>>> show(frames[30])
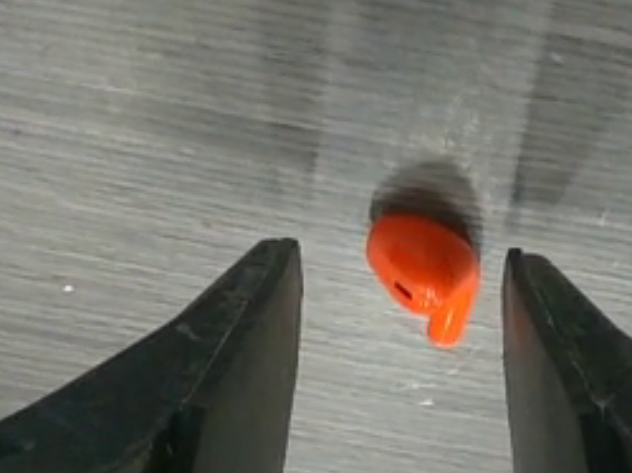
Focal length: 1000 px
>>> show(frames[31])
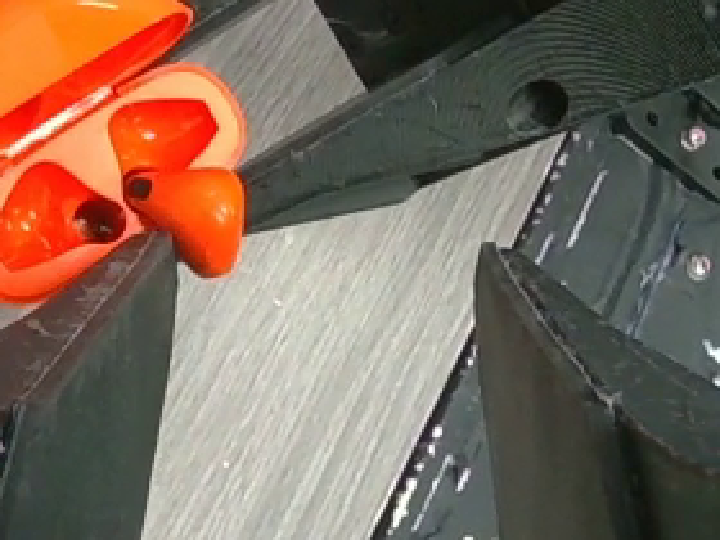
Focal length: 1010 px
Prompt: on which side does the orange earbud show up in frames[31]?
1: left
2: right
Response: 1

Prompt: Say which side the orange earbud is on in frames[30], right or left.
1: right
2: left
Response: 1

